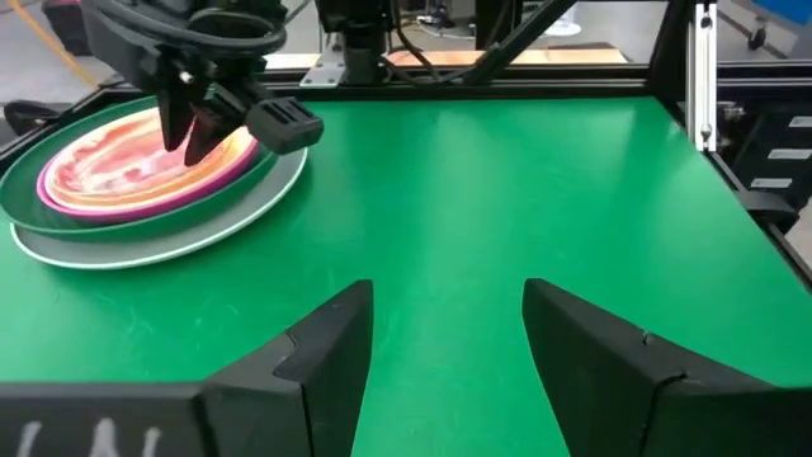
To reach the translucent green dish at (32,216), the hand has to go left.
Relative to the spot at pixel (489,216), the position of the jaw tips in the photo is lower.
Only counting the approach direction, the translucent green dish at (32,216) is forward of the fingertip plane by 21.5 centimeters.
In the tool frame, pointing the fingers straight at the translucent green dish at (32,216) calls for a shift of 31.4 centimeters left and 4.4 centimeters down.
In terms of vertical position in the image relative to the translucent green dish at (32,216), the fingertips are further down.
